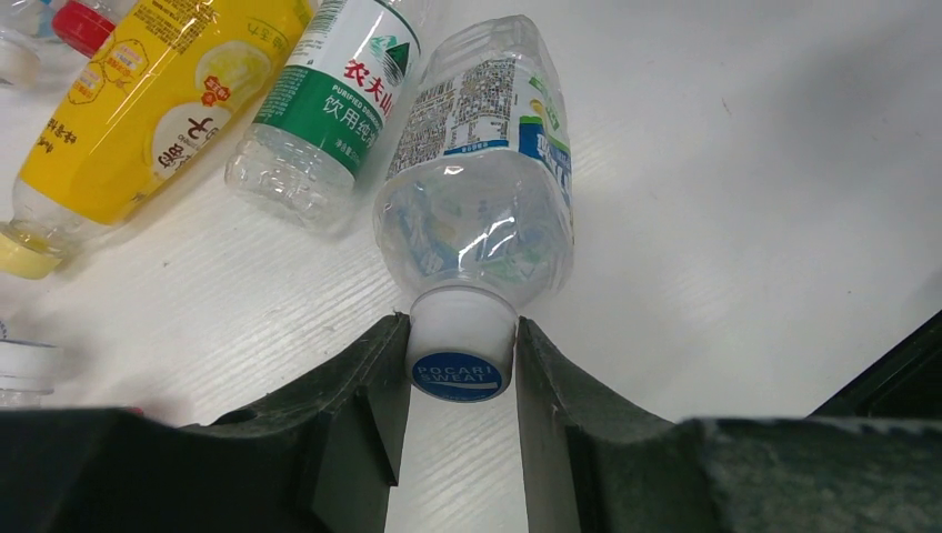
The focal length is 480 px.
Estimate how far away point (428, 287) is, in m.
0.140
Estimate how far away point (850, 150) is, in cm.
36.6
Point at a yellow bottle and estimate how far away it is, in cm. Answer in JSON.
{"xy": [191, 56], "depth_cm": 24.2}
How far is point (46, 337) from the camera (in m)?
0.269
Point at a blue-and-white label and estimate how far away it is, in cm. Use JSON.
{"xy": [456, 376], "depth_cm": 13.2}
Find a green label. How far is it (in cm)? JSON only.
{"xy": [312, 106], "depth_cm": 24.7}
